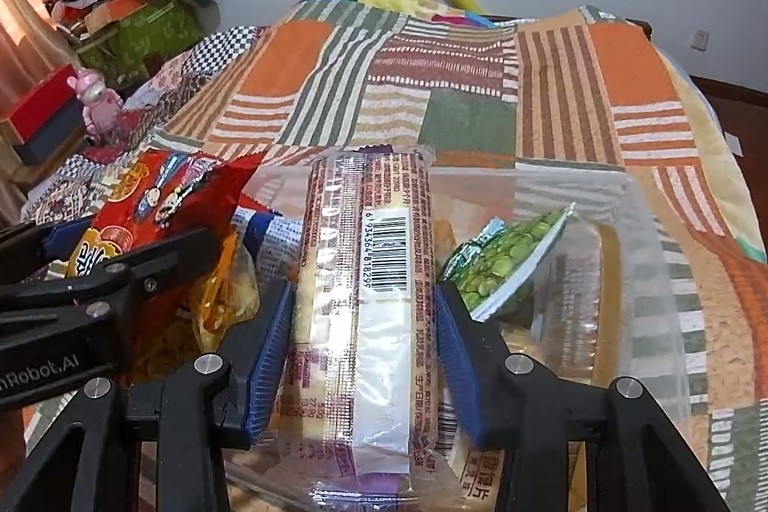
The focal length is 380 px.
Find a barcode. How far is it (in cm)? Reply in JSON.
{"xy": [385, 228], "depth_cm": 12.1}
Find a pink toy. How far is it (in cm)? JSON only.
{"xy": [103, 106], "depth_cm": 86.2}
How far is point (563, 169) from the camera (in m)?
0.344
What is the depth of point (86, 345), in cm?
7.4
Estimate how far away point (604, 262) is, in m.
0.116
